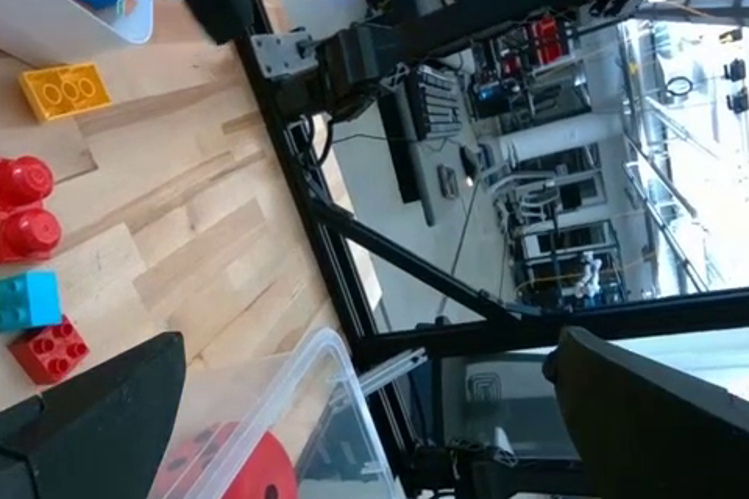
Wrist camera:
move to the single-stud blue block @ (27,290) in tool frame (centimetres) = left 17.8 / down 5.8 / forward 16.7
